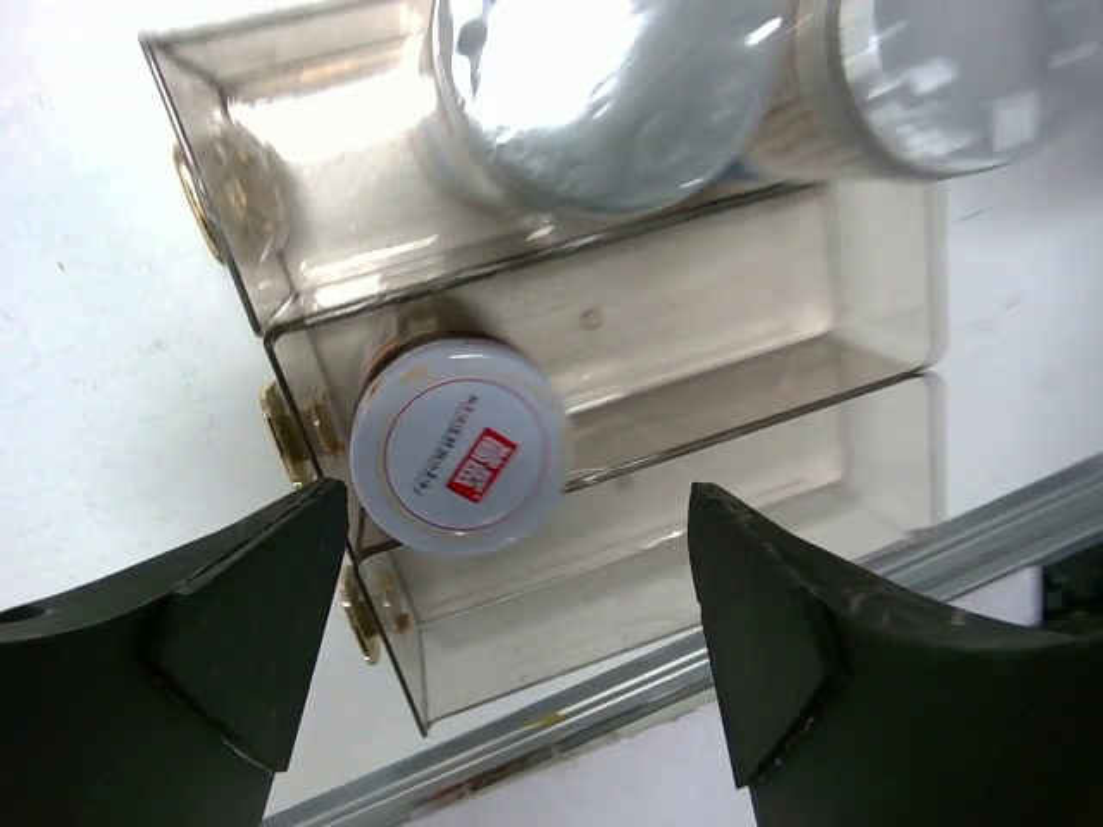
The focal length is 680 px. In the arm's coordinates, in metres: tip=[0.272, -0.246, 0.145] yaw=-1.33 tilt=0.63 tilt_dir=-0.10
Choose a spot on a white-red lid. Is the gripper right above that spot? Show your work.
White-red lid: at (461, 429)
Going straight down, the gripper lands at: (487, 443)
Error right in the picture ≈ -0.006 m
Error up in the picture ≈ 0.004 m
Picture right, in the arm's axes = (cos(yaw), sin(yaw)) = (cos(-1.33), sin(-1.33)) = (0.238, -0.971)
Picture up, in the arm's axes = (-sin(yaw), cos(yaw)) = (0.971, 0.238)
Move = error right × picture right + error up × picture up = -0.006 × (0.238, -0.971) + 0.004 × (0.971, 0.238) = (0.002, 0.007) m
Target = tip + move = (0.272, -0.246) + (0.002, 0.007) = (0.274, -0.239) m
Distance to move = √(0.002² + 0.007²) = 0.007 m
Lined up (within 0.02 m)? 0.007 < 0.02, so yes
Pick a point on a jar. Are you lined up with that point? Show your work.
Jar: at (604, 111)
Going straight down, the gripper lands at: (487, 443)
Error right in the picture ≈ 0.012 m
Error up in the picture ≈ 0.075 m
Picture right, in the arm's axes = (cos(yaw), sin(yaw)) = (cos(-1.33), sin(-1.33)) = (0.238, -0.971)
Picture up, in the arm's axes = (-sin(yaw), cos(yaw)) = (0.971, 0.238)
Move = error right × picture right + error up × picture up = 0.012 × (0.238, -0.971) + 0.075 × (0.971, 0.238) = (0.076, 0.006) m
Target = tip + move = (0.272, -0.246) + (0.076, 0.006) = (0.348, -0.240) m
Distance to move = √(0.076² + 0.006²) = 0.076 m
Lined up (within 0.02 m)? 0.076 ≥ 0.02, so no
